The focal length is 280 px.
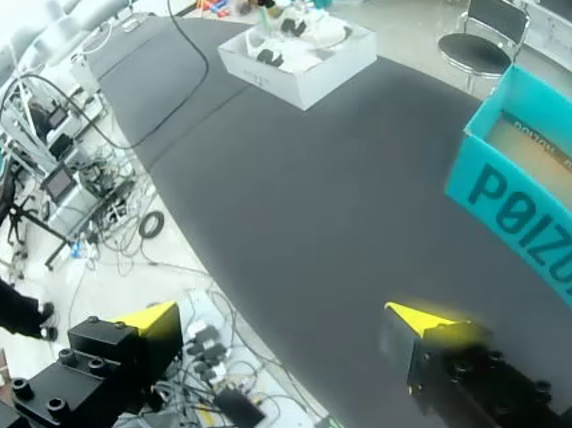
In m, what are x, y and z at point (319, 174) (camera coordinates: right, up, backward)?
(0.065, 0.078, -0.543)

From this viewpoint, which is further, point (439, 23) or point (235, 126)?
point (439, 23)

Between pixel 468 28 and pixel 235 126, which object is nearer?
pixel 235 126

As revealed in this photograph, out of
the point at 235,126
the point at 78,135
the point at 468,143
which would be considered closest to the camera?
the point at 468,143

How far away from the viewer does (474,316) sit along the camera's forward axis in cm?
34.4

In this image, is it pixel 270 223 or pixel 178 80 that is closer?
pixel 270 223

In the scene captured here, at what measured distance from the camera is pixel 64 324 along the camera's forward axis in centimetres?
143.2

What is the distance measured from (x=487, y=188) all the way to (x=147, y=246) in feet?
5.500

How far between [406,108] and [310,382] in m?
0.582

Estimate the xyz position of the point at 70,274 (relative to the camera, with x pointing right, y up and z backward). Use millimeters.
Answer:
(-1627, -466, -1635)

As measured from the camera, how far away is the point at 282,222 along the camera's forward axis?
1.677ft

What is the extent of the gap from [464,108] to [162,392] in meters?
1.434

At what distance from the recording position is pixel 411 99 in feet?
1.906

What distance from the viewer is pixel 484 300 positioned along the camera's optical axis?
13.76 inches

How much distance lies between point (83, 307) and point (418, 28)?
3.540m

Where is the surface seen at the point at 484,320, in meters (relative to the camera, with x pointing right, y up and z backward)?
(0.308, -0.168, -0.335)

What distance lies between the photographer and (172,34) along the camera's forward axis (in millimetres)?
1272

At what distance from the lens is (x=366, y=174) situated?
515 millimetres

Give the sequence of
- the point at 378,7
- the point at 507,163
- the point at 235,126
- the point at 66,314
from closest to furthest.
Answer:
the point at 507,163
the point at 235,126
the point at 66,314
the point at 378,7

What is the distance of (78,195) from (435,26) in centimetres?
335.7

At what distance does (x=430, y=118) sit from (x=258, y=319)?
54.0 centimetres

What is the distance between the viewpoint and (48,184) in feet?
4.880

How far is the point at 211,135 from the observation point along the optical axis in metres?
0.685
